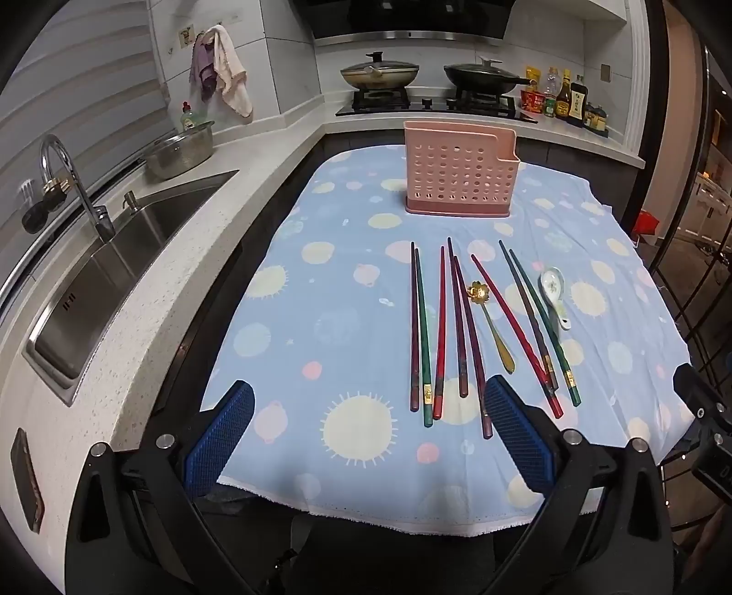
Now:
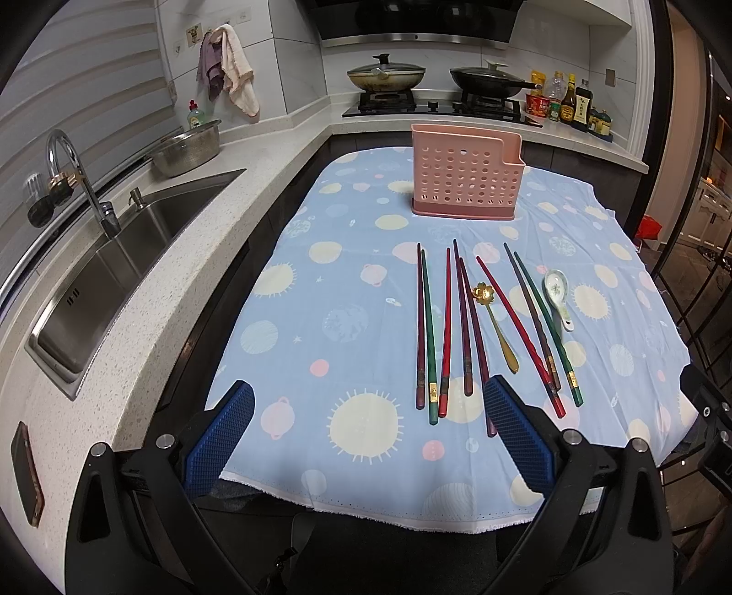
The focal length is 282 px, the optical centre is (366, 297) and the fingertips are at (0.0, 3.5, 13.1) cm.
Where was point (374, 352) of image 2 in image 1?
[367, 353]
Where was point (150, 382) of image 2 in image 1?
[144, 387]
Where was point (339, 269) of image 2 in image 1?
[331, 270]
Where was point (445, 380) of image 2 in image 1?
[440, 381]
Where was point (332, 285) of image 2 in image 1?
[325, 286]
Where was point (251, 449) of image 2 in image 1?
[244, 454]
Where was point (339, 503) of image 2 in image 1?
[334, 507]
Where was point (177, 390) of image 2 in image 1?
[172, 394]
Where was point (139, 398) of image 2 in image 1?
[134, 403]
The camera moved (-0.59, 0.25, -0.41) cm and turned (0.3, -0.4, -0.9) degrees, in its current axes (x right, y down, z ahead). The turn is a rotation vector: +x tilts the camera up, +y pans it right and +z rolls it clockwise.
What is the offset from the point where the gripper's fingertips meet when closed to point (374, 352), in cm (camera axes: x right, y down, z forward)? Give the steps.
Match in image 1: (367, 353)
Lens distortion: small
With the camera's turn undone = (367, 353) rotated by (-0.3, 0.4, 0.9) degrees = (368, 355)
Disparity in x = 368 - 374 = -6 px, too small to triangulate
Depth ≈ 28.7 cm
Right of the camera = (x - centre x) × depth / focal length = (374 - 366) × 28.7 / 282 = 0.8 cm
Down from the camera = (y - centre y) × depth / focal length = (352 - 297) × 28.7 / 282 = 5.6 cm
Offset = (right, down, depth) - fingertips = (0.8, 5.6, 28.7) - (0.0, 3.5, 13.1) = (0.8, 2.1, 15.6) cm
Between the fingers? no
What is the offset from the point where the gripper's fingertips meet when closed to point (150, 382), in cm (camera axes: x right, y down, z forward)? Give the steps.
Match in image 1: (144, 387)
Lens distortion: too large to triangulate
Depth ≈ 21.9 cm
Right of the camera ≈ -22.5 cm
Down from the camera ≈ 8.9 cm
Offset = (right, down, depth) - fingertips = (-22.5, 8.9, 21.9) - (0.0, 3.5, 13.1) = (-22.5, 5.4, 8.8) cm
Between the fingers? no
